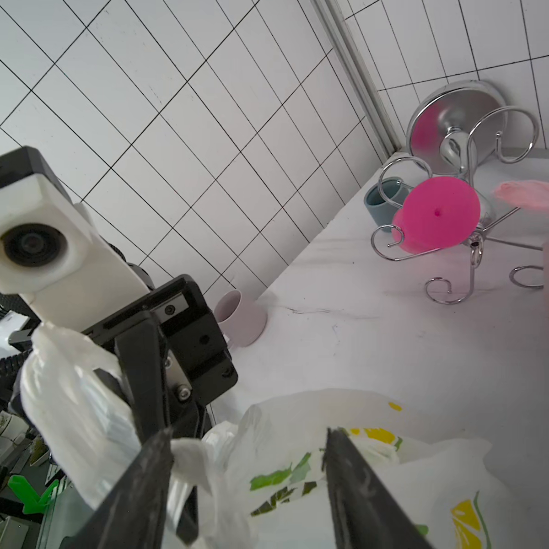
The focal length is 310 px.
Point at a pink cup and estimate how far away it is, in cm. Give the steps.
Pixel: (437, 213)
Opposite edges: (427, 179), (443, 248)
Apparent span = √((443 − 427)² + (248 − 179)²) = 71 px
True span ≈ 7.7 cm
Depth = focal length × true span ÷ apparent span = 310 × 7.7 ÷ 71 = 33.6 cm
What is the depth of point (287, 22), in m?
0.650
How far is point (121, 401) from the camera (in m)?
0.117
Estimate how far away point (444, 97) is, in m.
0.540
